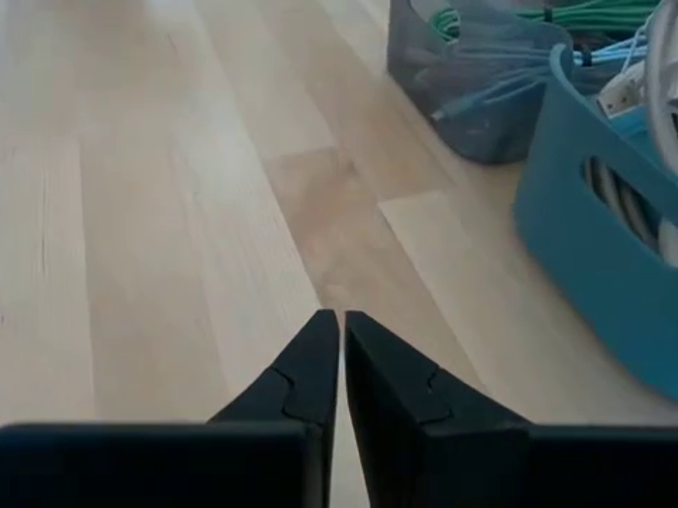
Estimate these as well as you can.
Prompt: distance camera point (379, 37)
Use cm.
Response: 34.2 cm

Prompt: How far does point (165, 126) sit from point (257, 107)? Use cm.
Response: 5.6 cm

Prompt: How much farther into the scene does point (3, 74) lie than point (451, 254)? Use cm.
Response: 5.8 cm

